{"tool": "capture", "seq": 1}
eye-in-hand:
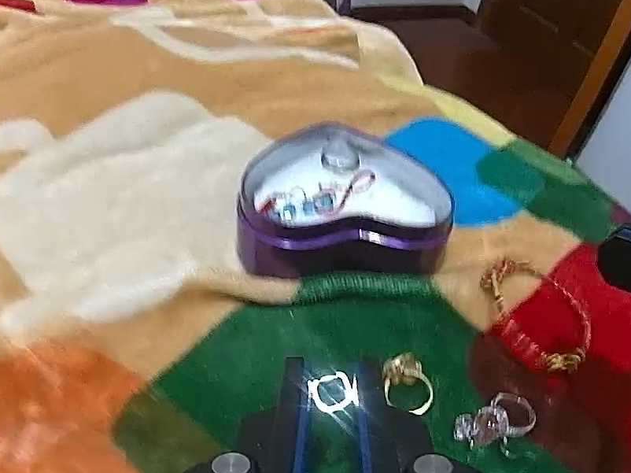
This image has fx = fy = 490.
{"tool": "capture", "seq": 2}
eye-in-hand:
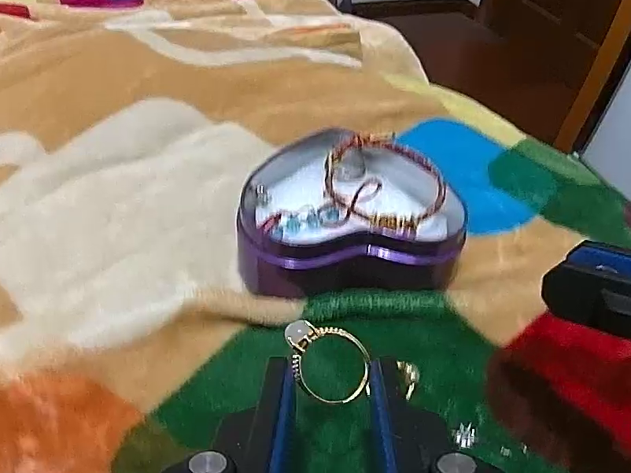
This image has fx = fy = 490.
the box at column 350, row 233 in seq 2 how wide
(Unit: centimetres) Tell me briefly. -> Around 10.2 cm, I'd say.
